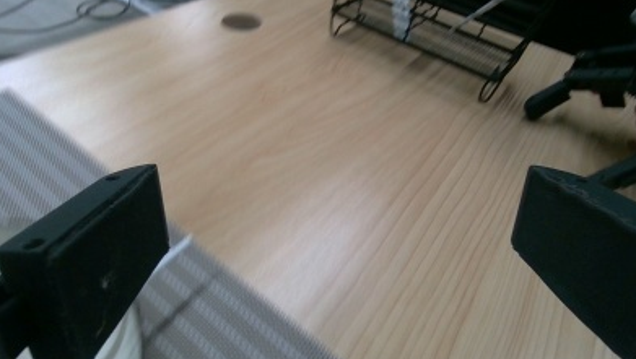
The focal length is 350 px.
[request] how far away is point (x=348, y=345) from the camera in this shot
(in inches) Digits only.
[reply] 7.4
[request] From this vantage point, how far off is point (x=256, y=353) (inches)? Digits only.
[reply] 7.1
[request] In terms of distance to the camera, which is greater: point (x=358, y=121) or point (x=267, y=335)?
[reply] point (x=358, y=121)
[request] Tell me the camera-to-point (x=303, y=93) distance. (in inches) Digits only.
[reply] 13.4
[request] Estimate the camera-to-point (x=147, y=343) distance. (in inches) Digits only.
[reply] 7.0
